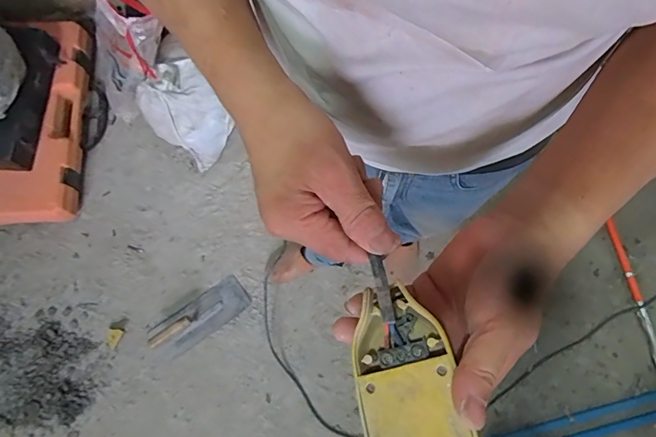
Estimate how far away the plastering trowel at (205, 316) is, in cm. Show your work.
Opposite edges: (151, 348), (243, 286)
True size ≈ 30.8 cm
Apparent size = √((243 − 151)² + (348 − 286)²) = 111 px
Focal length ≈ 430 px
Depth = focal length × true size / apparent size = 430 × 30.8 / 111 = 119.3 cm
